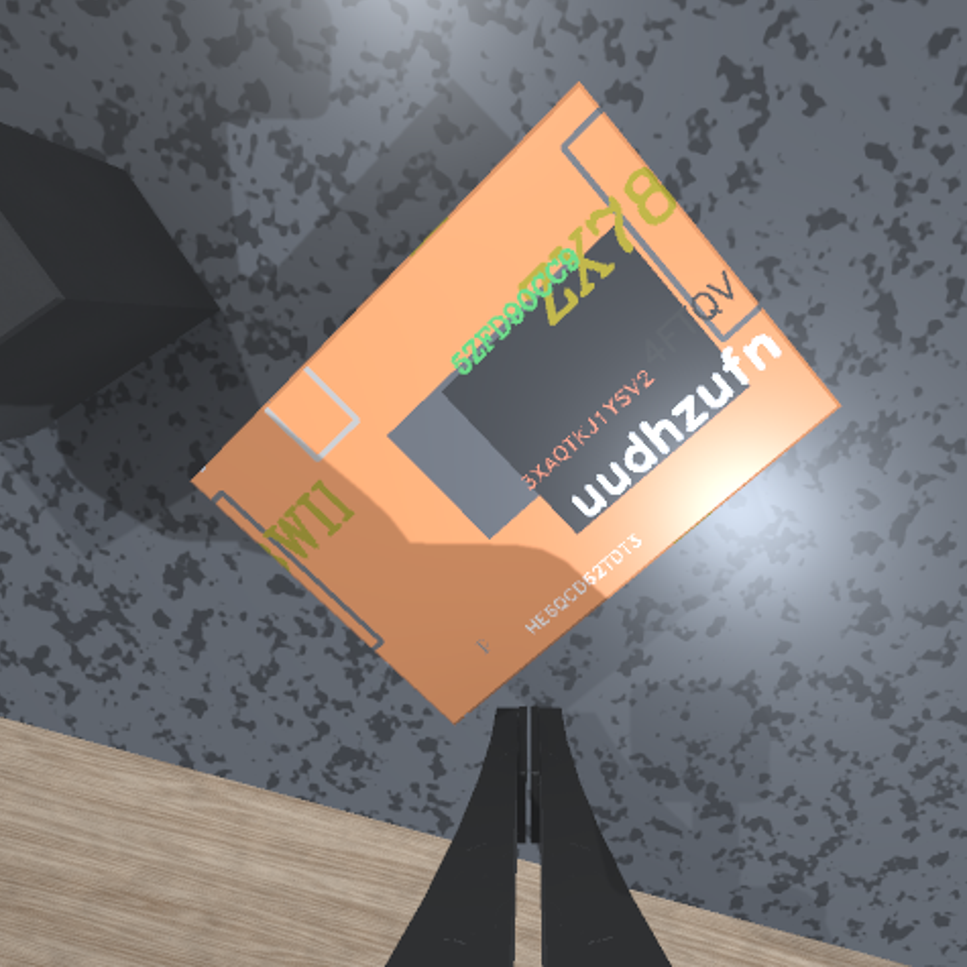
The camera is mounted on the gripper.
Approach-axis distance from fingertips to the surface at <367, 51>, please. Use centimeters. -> Roughly 4.9 cm.
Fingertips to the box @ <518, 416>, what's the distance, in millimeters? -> Roughly 88 mm.
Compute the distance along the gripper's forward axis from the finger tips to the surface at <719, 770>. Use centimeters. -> 5.3 cm in the pointing direction.
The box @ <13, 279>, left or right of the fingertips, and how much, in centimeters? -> 10.1 cm to the left, approximately.
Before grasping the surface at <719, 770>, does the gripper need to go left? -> No
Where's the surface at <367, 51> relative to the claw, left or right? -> Left for the surface at <367, 51>.
